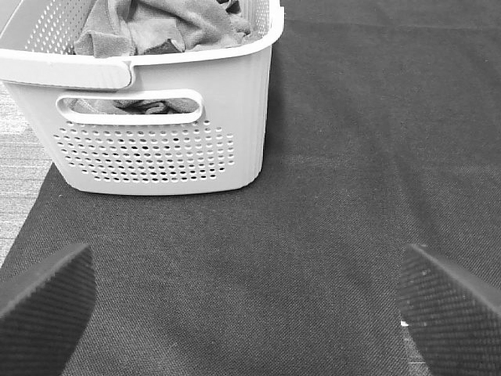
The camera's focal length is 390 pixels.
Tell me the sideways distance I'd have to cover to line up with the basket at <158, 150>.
Roughly 8.4 cm left for the basket at <158, 150>.
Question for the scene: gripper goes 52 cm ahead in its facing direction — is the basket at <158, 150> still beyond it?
no
